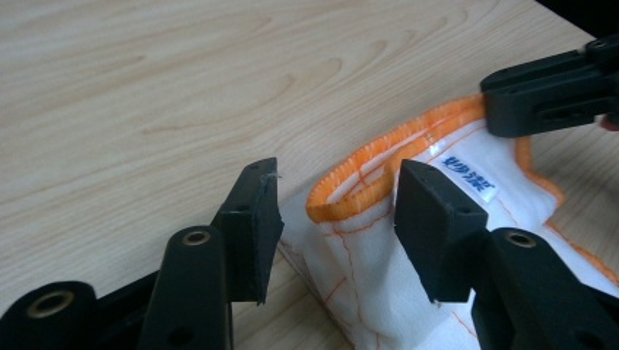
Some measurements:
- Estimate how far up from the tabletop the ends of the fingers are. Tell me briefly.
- The drop is 46 mm.
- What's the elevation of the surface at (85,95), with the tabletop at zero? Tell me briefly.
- It's 0 mm up.
